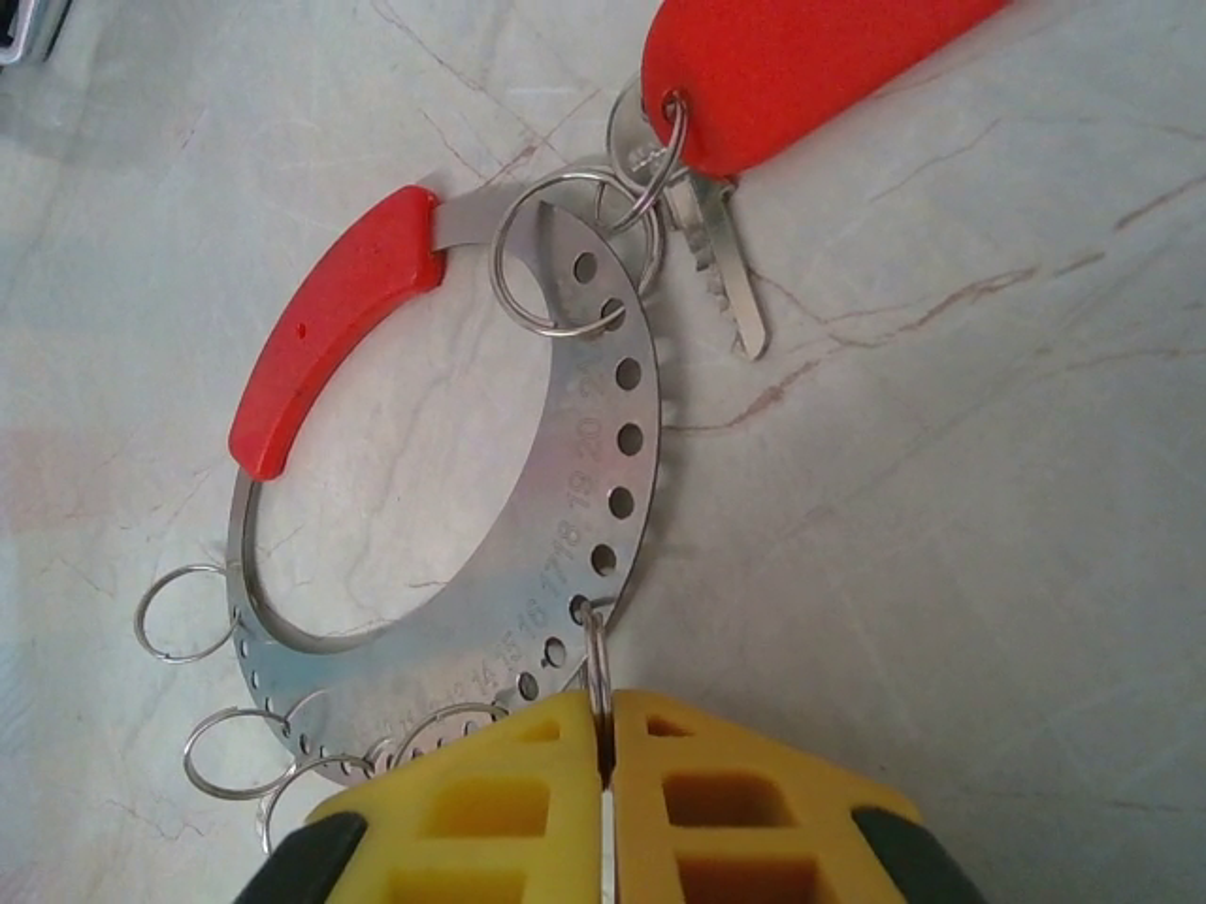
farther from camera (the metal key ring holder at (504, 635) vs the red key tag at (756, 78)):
metal key ring holder
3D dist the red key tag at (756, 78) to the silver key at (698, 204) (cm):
1.6
